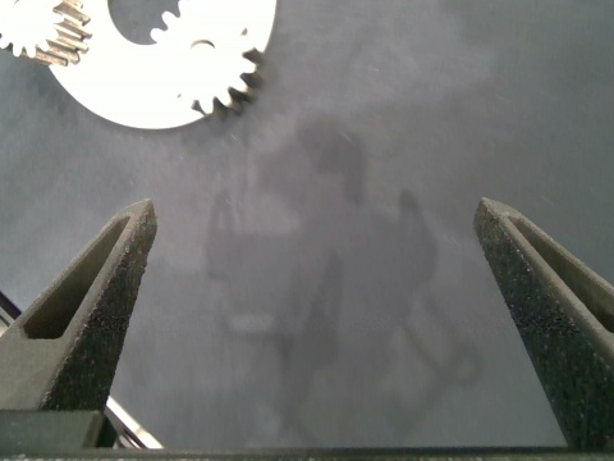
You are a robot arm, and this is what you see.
The plate at pixel [138, 95] — depth? Roughly is fine. Tell me briefly.
Close to 23 cm.
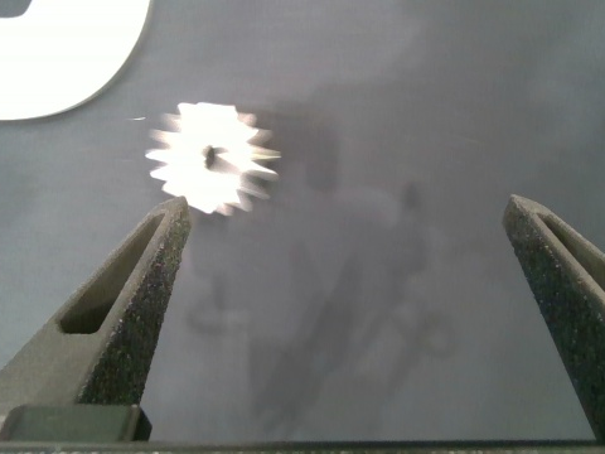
The spot at [359, 428] — depth? Roughly is fine. Tell me briefly.
Close to 26 cm.
